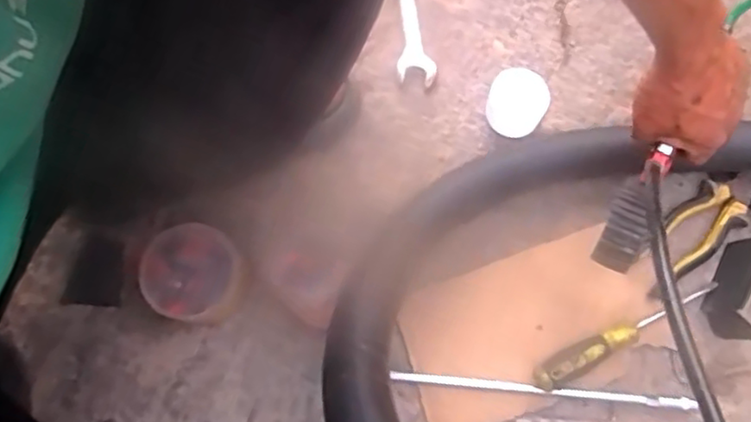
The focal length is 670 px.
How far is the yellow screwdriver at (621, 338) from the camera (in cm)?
61.7
